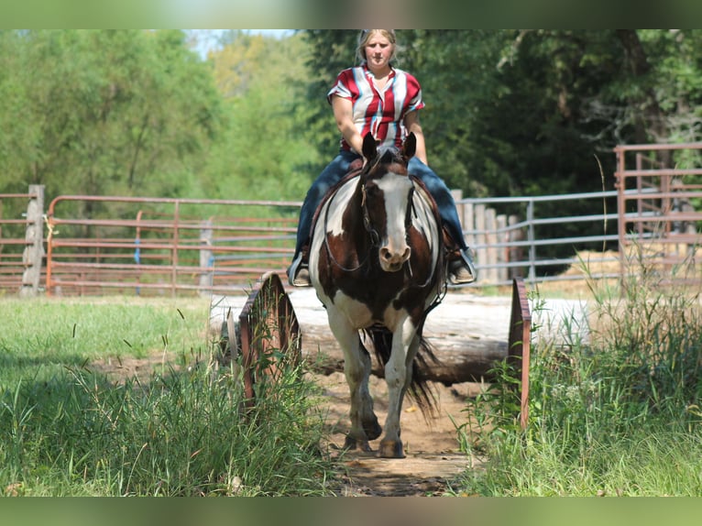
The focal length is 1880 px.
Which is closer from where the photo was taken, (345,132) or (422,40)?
(345,132)

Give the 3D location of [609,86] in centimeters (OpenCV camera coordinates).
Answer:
(660, -450, 4791)

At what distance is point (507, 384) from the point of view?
12344 millimetres

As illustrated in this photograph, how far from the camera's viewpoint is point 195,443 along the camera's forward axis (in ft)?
29.8

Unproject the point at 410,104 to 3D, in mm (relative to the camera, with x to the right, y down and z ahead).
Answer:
(394, -1060, 12516)

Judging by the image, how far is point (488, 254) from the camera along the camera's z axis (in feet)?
127

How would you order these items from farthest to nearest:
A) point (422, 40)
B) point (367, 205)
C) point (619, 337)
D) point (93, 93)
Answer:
point (93, 93) → point (422, 40) → point (619, 337) → point (367, 205)

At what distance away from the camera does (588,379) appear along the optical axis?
37.0 feet

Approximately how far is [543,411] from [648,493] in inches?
70.1

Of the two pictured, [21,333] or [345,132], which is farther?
[21,333]

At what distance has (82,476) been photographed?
8.92 metres

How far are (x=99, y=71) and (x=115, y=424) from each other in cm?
5434

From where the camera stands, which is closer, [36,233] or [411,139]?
[411,139]

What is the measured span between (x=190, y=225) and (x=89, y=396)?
23.3 metres

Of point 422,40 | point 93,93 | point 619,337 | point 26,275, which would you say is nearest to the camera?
point 619,337

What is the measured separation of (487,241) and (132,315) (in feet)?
60.1

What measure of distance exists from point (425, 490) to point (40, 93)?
51215mm

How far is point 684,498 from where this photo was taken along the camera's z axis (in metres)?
6.65

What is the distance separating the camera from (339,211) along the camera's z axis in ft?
38.5

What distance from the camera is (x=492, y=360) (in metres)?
16.5

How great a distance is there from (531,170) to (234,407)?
43.3 metres

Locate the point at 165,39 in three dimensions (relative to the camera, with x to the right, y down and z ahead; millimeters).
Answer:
(-7436, -8942, 75250)

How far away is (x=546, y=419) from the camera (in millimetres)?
10336
